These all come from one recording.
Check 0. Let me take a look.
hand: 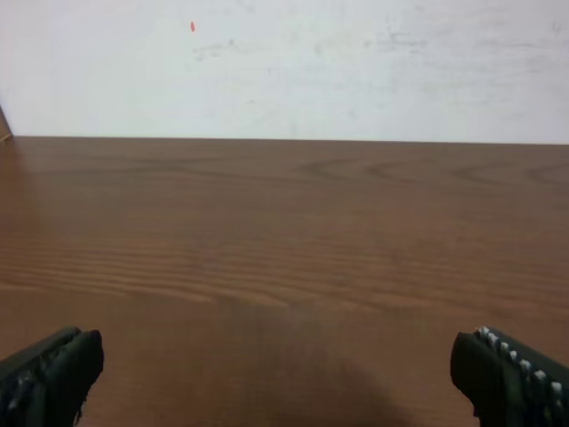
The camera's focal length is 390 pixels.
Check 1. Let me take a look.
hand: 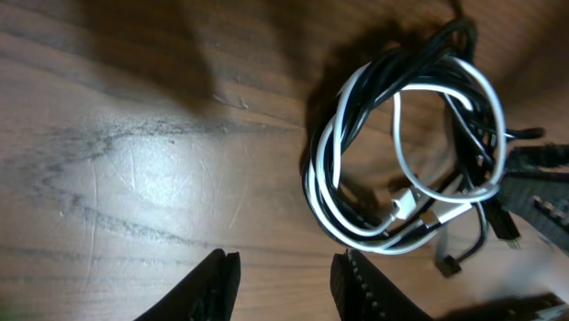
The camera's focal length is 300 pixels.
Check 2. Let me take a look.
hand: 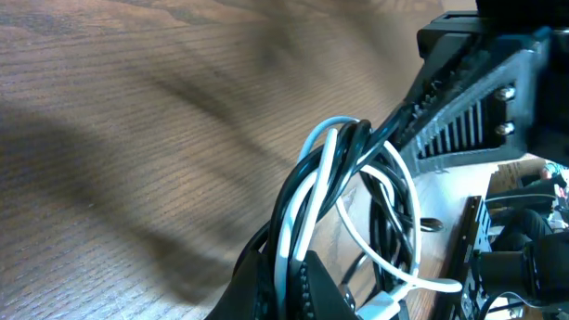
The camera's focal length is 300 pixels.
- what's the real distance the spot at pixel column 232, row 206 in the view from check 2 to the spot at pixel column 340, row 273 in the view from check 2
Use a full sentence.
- Between the spot at pixel column 232, row 206 in the view from check 2 and the spot at pixel column 340, row 273 in the view from check 2, the distance is 12.8 cm.
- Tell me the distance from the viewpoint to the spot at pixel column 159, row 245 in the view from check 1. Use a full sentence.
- The spot at pixel column 159, row 245 in the view from check 1 appears at a camera distance of 14.5 cm.
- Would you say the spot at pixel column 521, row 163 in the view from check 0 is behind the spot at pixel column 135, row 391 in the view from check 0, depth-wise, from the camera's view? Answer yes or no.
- yes
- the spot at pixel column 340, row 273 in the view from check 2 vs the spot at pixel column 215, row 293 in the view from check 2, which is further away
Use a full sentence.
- In terms of distance to the camera, between the spot at pixel column 340, row 273 in the view from check 2 and the spot at pixel column 215, row 293 in the view from check 2 the larger belongs to the spot at pixel column 340, row 273 in the view from check 2.
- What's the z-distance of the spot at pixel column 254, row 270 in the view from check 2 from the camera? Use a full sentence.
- The image puts the spot at pixel column 254, row 270 in the view from check 2 at a depth of 7.8 cm.
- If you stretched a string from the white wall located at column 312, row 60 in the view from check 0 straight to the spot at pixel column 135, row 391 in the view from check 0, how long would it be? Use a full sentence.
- Taking depth into account, the white wall located at column 312, row 60 in the view from check 0 and the spot at pixel column 135, row 391 in the view from check 0 are 43.4 cm apart.
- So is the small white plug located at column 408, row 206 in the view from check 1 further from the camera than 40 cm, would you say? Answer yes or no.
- no
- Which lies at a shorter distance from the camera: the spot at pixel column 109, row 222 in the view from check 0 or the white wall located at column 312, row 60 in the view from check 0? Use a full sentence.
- In the depth comparison of the spot at pixel column 109, row 222 in the view from check 0 and the white wall located at column 312, row 60 in the view from check 0, the closer one is the spot at pixel column 109, row 222 in the view from check 0.
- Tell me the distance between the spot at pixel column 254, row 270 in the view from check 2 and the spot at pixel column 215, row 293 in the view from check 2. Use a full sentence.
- The spot at pixel column 254, row 270 in the view from check 2 and the spot at pixel column 215, row 293 in the view from check 2 are 11.8 cm apart.
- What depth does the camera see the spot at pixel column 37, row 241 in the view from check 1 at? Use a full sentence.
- From the look of it, the spot at pixel column 37, row 241 in the view from check 1 is 12.2 cm from the camera.
